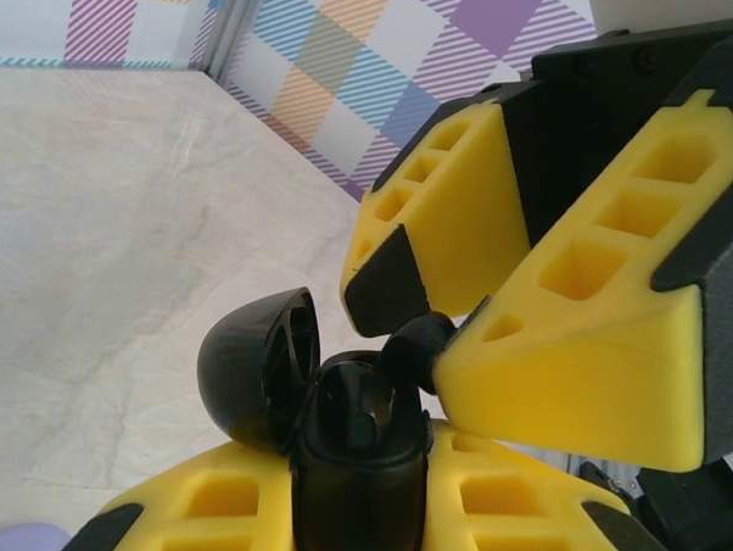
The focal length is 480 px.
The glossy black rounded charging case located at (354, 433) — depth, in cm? 6.8 cm
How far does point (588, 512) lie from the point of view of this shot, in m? 0.060 m
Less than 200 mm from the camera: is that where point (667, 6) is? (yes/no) Yes
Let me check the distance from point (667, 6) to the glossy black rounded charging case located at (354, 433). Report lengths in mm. 117 mm
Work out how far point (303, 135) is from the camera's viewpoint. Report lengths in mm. 773 mm
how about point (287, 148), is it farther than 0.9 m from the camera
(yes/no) No
